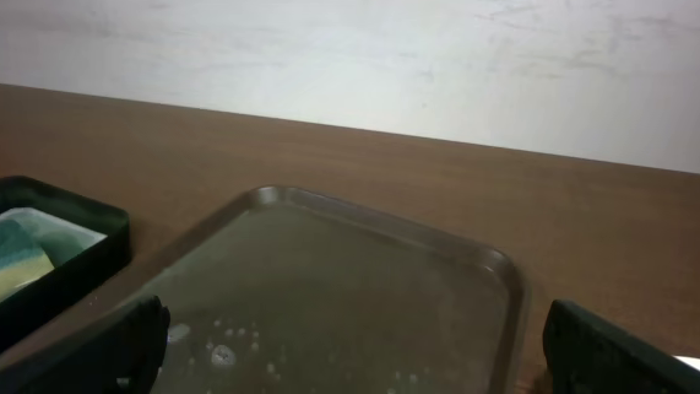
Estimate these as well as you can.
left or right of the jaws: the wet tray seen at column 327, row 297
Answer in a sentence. The wet tray seen at column 327, row 297 lies to the gripper's left.
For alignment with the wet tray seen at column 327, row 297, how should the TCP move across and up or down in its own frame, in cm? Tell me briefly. It's 2.2 cm to the left and 16.0 cm down.
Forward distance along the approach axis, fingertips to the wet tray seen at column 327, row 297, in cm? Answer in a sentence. To be level with the wet tray seen at column 327, row 297, the gripper must still advance 18.4 cm.
